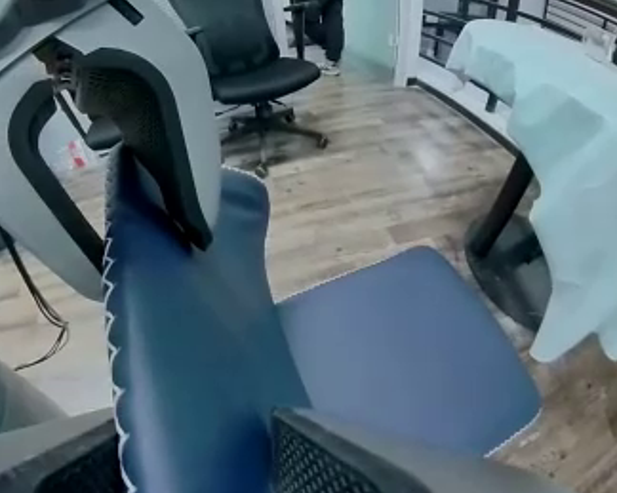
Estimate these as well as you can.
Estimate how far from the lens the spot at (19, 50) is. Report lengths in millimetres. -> It's about 68 millimetres away.
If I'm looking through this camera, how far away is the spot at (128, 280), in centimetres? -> Close to 8.4 centimetres.
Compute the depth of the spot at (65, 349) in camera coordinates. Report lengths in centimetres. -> It's 79.2 centimetres away.
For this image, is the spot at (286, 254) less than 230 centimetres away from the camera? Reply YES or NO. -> YES
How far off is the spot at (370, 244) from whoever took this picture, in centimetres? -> Approximately 115.2 centimetres.
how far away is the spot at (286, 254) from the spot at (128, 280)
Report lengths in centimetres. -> roughly 103.7 centimetres
